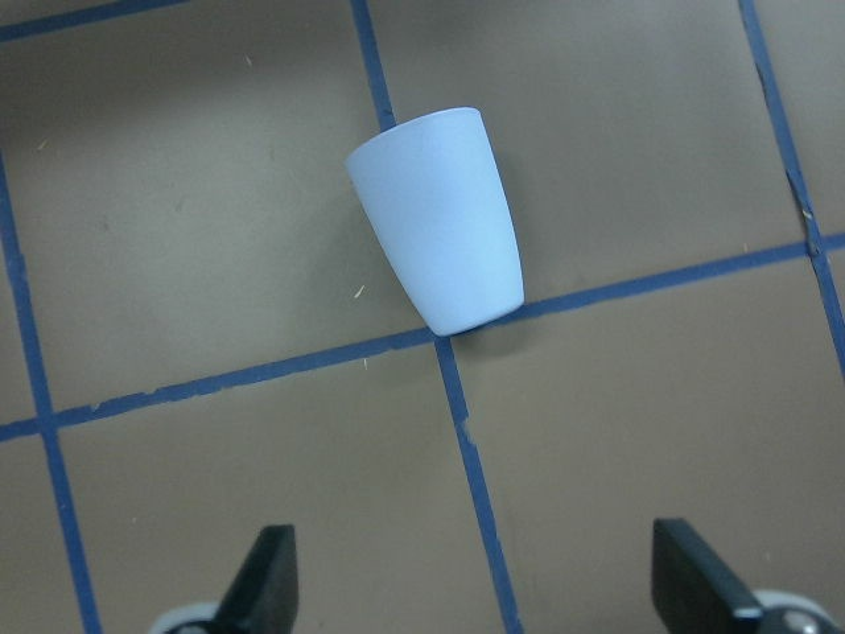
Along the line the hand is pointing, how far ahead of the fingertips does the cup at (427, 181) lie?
153 mm

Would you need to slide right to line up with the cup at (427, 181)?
no

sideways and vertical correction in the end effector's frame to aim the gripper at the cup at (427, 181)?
left: 12 mm; up: 110 mm

